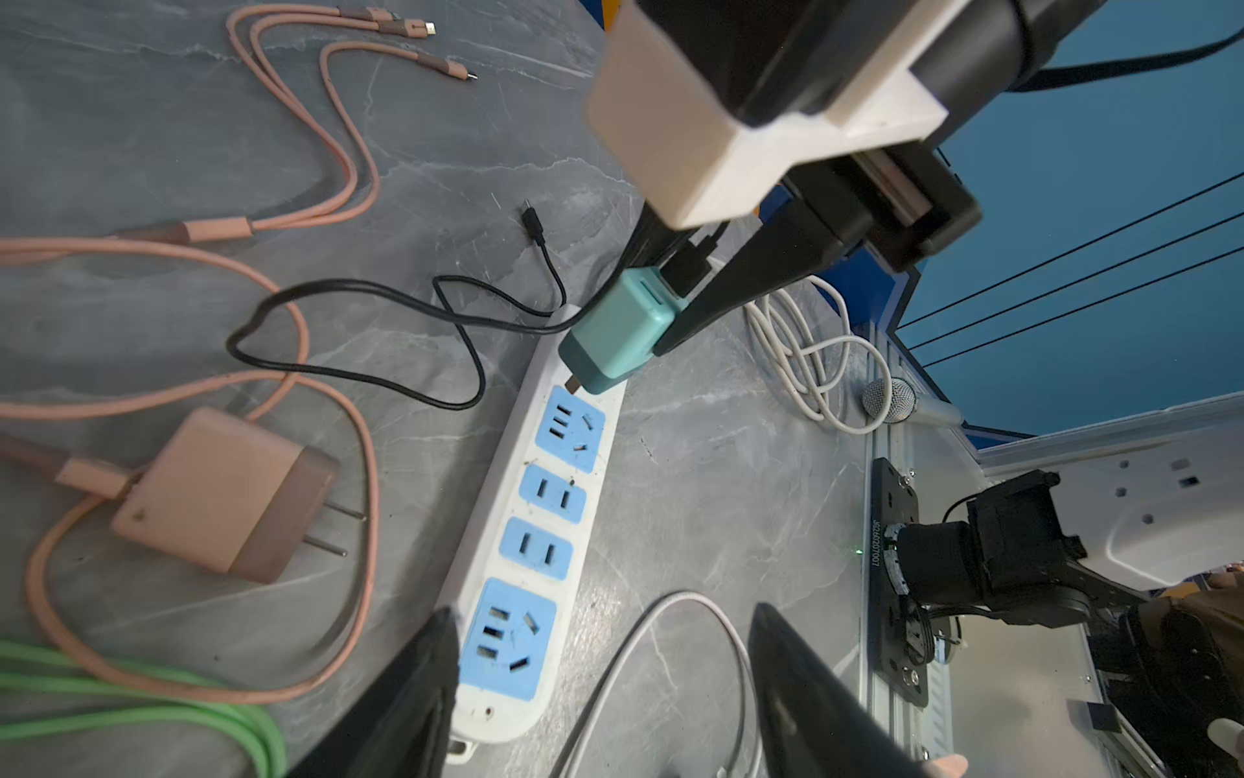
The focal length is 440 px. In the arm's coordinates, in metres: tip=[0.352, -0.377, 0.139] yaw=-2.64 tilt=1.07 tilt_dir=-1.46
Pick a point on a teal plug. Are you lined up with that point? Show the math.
Teal plug: pixel (617, 335)
Spot straight below the gripper: (447, 625)
Gap right in the image ≈ 0.021 m
Gap up in the image ≈ 0.093 m
Image right, in the arm's axes = (cos(yaw), sin(yaw)) = (cos(-2.64), sin(-2.64)) = (-0.877, -0.481)
Image up, in the arm's axes = (-sin(yaw), cos(yaw)) = (0.481, -0.877)
Move = gap right * image right + gap up * image up = 0.021 * (-0.877, -0.481) + 0.093 * (0.481, -0.877) = (0.026, -0.092) m
Target = tip + move = (0.352, -0.377) + (0.026, -0.092) = (0.378, -0.469) m
Distance to move = sqrt(0.026^2 + (-0.092)^2) = 0.096 m
Lined up (within 0.02 m)? 0.096 >= 0.02, so no
